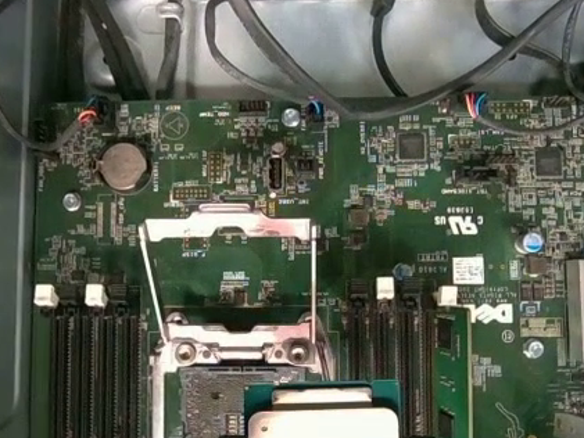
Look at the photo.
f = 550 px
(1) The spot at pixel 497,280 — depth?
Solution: 229 mm.
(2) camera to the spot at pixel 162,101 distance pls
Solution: 242 mm.
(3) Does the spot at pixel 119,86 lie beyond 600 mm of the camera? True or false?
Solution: False.
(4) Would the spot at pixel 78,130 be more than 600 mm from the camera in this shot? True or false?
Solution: False.
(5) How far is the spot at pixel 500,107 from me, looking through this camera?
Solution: 238 mm.
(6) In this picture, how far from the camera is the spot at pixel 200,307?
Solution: 231 mm.
